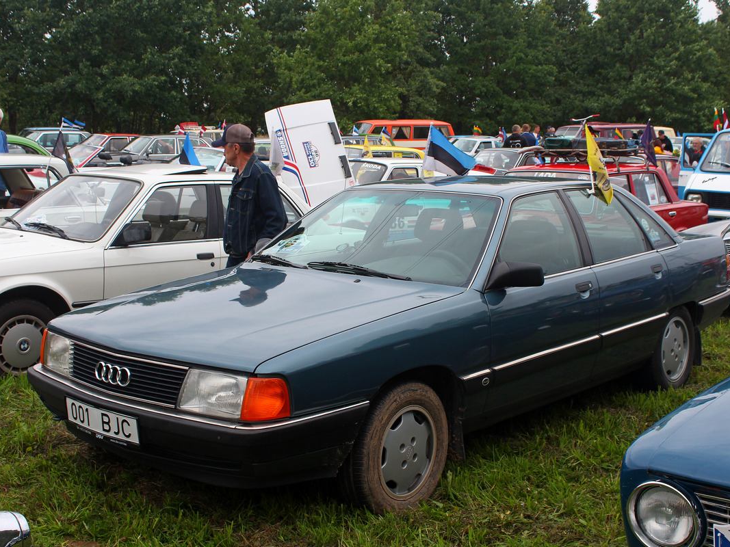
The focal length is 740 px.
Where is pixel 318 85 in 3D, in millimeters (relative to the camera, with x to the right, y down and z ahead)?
(-2086, -8420, 33030)

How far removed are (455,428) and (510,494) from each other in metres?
0.41

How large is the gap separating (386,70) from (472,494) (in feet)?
105

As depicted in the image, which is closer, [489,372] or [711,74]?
[489,372]

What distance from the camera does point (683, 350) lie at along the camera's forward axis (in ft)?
17.0

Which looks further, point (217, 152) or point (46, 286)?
point (217, 152)

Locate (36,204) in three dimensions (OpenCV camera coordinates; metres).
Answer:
(-2.69, -0.57, 6.03)

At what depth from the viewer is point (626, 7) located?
45.6m

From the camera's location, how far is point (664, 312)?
4.83 meters

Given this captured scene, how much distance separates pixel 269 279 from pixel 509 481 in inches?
63.6

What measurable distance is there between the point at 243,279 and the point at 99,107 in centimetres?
3167

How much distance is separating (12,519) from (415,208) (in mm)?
2696

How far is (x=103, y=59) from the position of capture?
3249cm

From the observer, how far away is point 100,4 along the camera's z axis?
1252 inches

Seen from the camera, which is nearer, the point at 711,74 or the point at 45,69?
the point at 45,69

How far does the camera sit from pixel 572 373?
418cm

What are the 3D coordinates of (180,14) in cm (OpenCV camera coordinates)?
(-845, -1193, 3384)

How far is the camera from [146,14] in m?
32.3

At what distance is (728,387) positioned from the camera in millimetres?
2743

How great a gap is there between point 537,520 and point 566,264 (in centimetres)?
152

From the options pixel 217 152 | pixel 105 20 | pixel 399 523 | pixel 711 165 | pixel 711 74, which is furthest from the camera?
pixel 711 74

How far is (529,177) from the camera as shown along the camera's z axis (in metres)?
4.85

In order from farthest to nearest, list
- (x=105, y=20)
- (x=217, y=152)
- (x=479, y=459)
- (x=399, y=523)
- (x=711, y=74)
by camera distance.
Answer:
(x=711, y=74)
(x=105, y=20)
(x=217, y=152)
(x=479, y=459)
(x=399, y=523)
